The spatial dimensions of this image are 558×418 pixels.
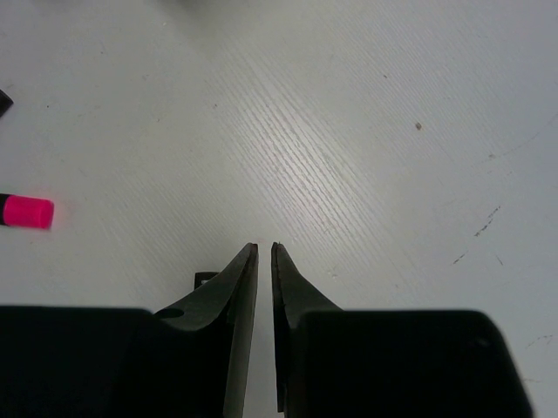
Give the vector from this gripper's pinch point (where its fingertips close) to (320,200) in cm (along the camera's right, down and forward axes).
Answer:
(4.3, -2.9, 16.0)

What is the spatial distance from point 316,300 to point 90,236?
0.927ft

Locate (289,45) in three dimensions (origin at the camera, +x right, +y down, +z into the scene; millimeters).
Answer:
(10, -156, 314)

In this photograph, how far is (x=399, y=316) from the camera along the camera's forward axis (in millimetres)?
34

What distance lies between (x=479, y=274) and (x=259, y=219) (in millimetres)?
207

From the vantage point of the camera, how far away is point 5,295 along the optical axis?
0.994ft

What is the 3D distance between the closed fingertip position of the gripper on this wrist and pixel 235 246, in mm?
161

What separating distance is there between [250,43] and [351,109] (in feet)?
0.367

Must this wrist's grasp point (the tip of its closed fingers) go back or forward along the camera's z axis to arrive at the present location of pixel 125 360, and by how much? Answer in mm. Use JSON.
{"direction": "back", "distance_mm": 116}

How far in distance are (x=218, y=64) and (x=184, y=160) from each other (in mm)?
94

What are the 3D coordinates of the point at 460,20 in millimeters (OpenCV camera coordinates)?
(171, -182, 317)

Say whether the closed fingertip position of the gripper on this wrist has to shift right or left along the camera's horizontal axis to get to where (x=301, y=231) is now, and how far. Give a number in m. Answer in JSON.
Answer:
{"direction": "right", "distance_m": 0.026}

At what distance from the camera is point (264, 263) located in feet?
1.007

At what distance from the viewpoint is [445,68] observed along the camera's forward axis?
315 mm

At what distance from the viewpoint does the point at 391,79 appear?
31.4 cm

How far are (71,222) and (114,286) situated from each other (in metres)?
0.069

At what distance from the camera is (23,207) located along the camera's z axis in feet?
0.952

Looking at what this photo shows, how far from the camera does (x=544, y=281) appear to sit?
12.23 inches

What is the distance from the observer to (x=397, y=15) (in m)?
0.317

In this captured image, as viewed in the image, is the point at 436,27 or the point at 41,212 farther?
the point at 436,27

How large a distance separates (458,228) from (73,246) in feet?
1.147

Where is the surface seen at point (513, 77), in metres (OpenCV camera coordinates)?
(0.220, -0.128, 0.316)

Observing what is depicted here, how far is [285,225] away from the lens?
308 mm
